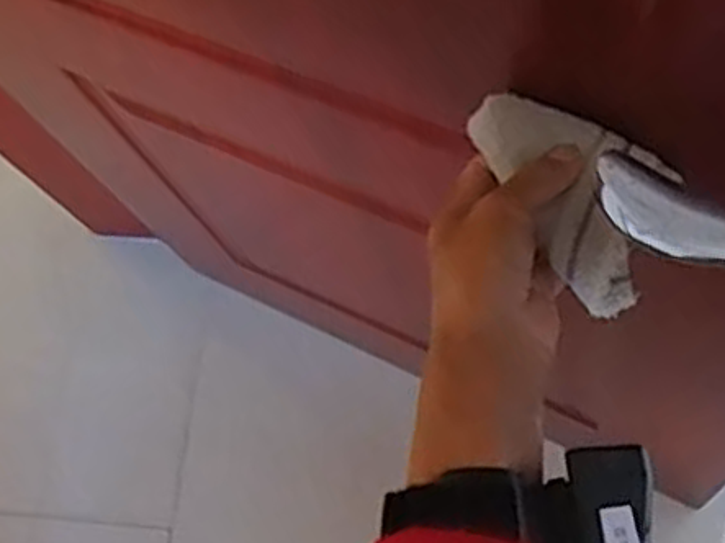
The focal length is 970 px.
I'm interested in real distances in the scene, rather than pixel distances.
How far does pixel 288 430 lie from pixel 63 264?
1.533 feet

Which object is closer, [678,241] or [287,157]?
[678,241]

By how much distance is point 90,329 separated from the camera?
1577 millimetres

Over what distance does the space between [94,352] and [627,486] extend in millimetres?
1313

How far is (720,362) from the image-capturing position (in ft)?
2.99

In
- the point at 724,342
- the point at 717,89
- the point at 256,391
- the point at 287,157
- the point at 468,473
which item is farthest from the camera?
the point at 256,391

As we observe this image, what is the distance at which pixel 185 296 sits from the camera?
5.208 feet

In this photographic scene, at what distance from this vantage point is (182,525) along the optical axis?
56.15 inches

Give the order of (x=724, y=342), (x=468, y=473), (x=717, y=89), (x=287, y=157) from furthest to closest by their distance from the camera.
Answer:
(x=724, y=342)
(x=287, y=157)
(x=717, y=89)
(x=468, y=473)

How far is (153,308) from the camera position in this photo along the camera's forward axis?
5.219 feet

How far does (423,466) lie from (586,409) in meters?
0.77

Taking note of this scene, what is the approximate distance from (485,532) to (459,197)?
0.18 m

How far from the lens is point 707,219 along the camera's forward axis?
395 millimetres

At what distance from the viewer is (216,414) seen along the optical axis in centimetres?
149.7

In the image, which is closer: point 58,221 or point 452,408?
point 452,408

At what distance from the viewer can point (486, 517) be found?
35.5 centimetres

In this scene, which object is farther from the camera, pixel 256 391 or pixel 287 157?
pixel 256 391

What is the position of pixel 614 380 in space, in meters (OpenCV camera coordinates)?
(0.270, 0.116, 1.046)

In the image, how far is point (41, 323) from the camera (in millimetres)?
1602

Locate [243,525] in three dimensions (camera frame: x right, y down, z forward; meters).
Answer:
(-0.181, 0.385, 1.474)

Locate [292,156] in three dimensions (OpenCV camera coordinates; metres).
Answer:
(-0.055, -0.090, 0.764)

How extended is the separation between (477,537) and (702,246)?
15.0 centimetres

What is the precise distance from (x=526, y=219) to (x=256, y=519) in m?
1.16
